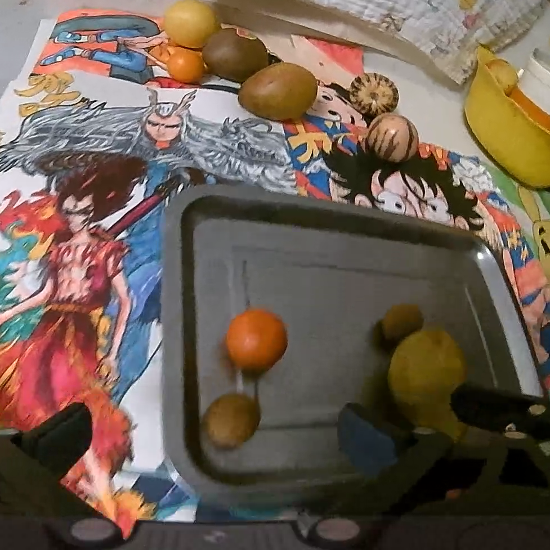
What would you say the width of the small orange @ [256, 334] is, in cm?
3.5
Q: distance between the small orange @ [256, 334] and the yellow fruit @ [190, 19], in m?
0.339
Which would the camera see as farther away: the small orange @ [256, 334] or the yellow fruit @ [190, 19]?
yellow fruit
